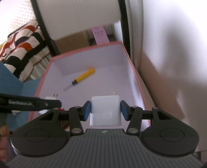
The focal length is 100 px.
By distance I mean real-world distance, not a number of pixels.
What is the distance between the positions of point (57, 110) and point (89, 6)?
0.342 m

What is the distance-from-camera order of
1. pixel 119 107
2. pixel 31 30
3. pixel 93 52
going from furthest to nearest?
pixel 31 30, pixel 93 52, pixel 119 107

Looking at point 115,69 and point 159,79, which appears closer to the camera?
point 159,79

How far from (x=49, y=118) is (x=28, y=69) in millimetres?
798

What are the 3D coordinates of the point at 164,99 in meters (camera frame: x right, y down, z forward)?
(0.175, 0.056, 0.241)

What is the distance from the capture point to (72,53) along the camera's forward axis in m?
0.355

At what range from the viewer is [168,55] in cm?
18.0

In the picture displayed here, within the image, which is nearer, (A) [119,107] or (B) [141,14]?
(A) [119,107]

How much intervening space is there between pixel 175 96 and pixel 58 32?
0.441 m

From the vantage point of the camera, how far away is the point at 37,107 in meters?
0.095

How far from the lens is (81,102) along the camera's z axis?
0.334 meters

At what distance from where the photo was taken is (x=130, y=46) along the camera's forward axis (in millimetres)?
394

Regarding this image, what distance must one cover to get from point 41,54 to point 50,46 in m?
0.624

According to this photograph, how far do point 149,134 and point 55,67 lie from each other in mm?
416

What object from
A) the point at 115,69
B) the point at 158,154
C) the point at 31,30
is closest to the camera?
the point at 158,154

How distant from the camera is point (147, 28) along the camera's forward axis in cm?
23.0

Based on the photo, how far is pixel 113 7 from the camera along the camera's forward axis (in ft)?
0.890

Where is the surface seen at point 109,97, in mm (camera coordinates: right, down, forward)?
(6, 27, 146)

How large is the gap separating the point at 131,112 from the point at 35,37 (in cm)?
108.2

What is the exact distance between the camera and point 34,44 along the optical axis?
0.706m

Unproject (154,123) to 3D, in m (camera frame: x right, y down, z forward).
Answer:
(0.036, 0.032, 0.060)

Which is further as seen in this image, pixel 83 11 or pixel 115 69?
pixel 115 69

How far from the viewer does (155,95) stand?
0.976ft
